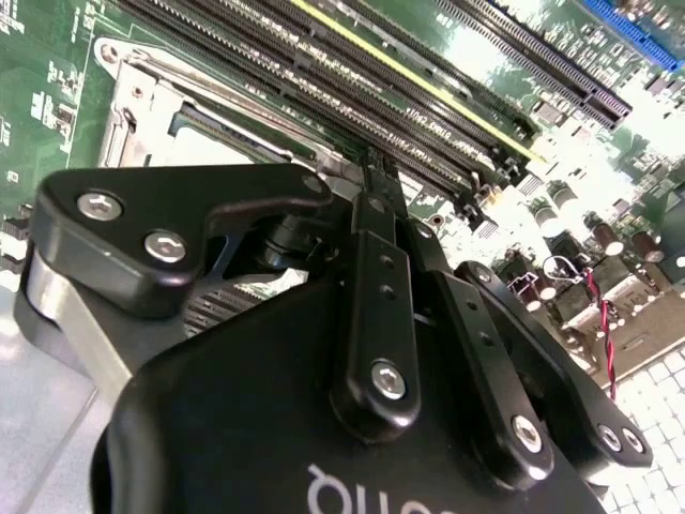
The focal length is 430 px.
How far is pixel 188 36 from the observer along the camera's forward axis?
12.9 centimetres

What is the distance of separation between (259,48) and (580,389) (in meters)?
0.129

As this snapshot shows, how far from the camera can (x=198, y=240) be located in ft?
0.264

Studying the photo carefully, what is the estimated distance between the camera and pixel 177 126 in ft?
0.476

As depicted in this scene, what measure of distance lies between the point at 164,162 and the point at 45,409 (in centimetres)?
11.0

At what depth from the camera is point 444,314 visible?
0.321 ft

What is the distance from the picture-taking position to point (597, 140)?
14.4cm

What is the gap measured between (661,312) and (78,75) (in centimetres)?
22.5

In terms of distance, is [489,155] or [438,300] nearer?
[438,300]

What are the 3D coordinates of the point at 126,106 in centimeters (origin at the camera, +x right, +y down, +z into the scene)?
(-7.1, -5.0, 14.1)

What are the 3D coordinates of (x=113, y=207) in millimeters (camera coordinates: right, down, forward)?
(-41, -9, 76)

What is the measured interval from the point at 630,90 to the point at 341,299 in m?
0.119

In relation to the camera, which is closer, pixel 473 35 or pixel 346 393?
pixel 346 393

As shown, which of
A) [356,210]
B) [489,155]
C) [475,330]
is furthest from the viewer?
[489,155]

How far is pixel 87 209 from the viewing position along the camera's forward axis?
72 millimetres

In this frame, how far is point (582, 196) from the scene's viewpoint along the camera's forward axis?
0.157m

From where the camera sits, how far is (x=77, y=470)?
15.9 centimetres

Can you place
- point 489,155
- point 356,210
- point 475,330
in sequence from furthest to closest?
point 489,155, point 356,210, point 475,330

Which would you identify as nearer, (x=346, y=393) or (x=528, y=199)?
(x=346, y=393)

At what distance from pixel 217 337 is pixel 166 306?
0.52 inches

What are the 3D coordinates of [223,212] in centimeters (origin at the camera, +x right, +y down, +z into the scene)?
(-2.5, -0.9, 9.2)

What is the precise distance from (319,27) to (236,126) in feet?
0.141

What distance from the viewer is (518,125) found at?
136 mm
